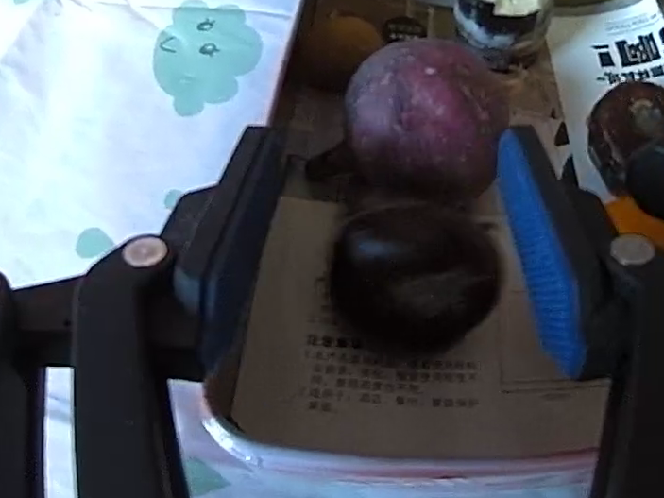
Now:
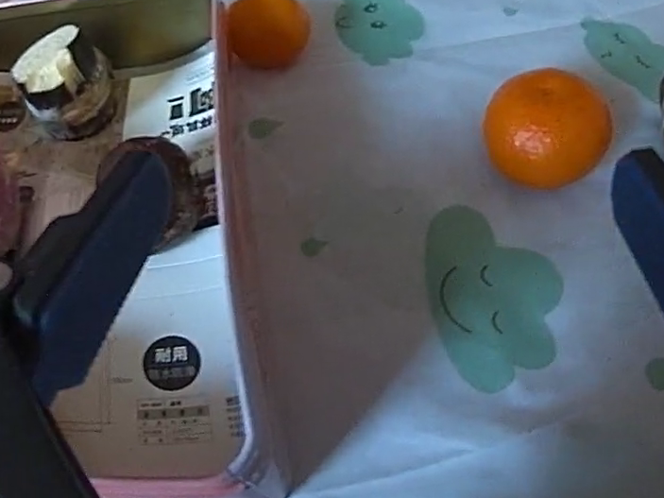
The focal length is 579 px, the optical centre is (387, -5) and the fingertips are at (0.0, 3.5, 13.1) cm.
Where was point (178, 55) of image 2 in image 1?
[593, 2]
